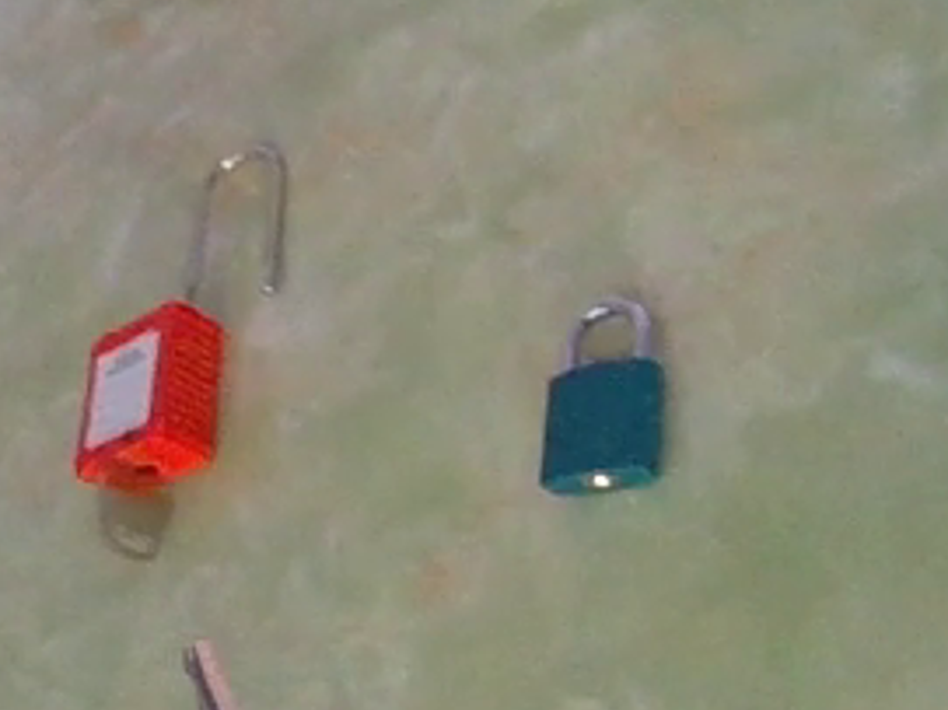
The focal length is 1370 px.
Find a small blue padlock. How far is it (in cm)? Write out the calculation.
Pixel: (603, 414)
Opposite edges: (550, 396), (662, 396)
Size in the image = 662 - 550 = 112 px
True size: about 2.3 cm
Distance from the camera = focal length * true size / size in the image = 1370 * 2.3 / 112 = 28.1 cm
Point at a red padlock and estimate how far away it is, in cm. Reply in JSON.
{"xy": [159, 368], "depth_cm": 37.8}
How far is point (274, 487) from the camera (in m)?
0.356
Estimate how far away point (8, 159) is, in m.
0.555
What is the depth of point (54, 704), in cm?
39.0
